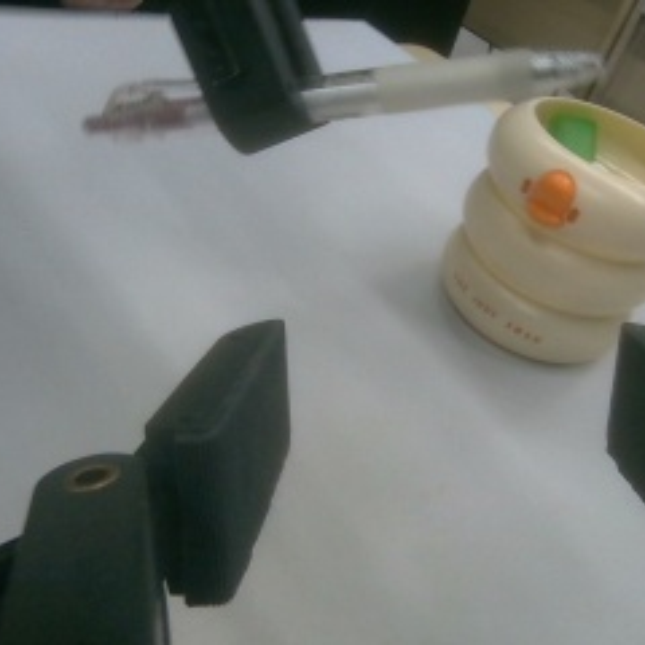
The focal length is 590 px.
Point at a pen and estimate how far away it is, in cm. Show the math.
Location: (517, 73)
Opposite edges: (449, 61), (454, 103)
Apparent span = sqrt((454 - 449)^2 + (103 - 61)^2) = 42 px
Physical span ≈ 1.1 cm
Distance = focal length * physical span / apparent span = 590 * 1.1 / 42 = 15.5 cm
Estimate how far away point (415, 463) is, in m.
0.23
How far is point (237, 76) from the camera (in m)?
0.15
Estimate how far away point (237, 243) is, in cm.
29.0
